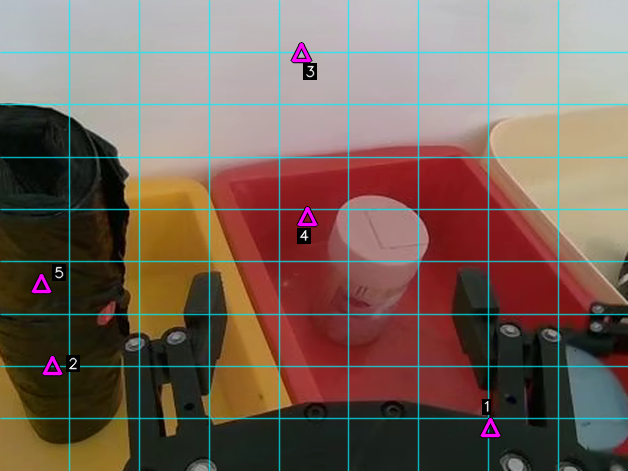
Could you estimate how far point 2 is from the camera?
approximately 20.0cm
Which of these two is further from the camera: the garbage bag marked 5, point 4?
point 4
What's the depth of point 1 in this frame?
approximately 11.3cm
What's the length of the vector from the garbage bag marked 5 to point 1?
approximately 13.2cm
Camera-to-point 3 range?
approximately 27.6cm
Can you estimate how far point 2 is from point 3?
approximately 18.6cm
